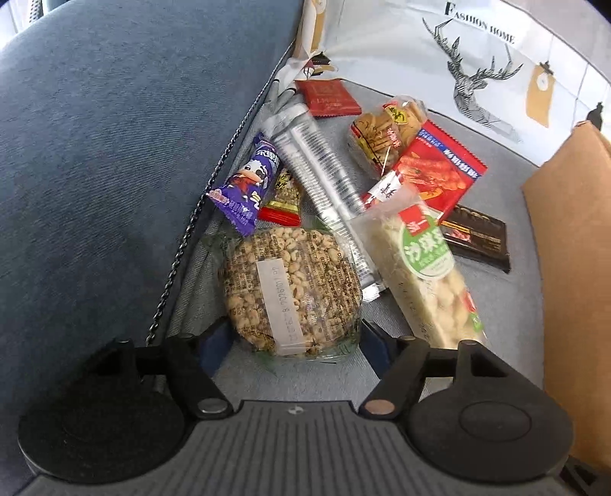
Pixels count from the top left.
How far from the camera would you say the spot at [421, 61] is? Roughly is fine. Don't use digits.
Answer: Three hundred twenty-five millimetres
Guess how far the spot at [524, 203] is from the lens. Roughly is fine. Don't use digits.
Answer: Two hundred fifty-one millimetres
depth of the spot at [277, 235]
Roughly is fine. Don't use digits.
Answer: One hundred seventy-four millimetres
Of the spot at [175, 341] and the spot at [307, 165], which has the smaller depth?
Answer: The spot at [175, 341]
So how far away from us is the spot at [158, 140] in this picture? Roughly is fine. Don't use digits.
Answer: One hundred eight millimetres
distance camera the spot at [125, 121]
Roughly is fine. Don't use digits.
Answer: Eighty-five millimetres
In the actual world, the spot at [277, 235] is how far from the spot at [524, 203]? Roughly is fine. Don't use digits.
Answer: Two hundred ninety-four millimetres
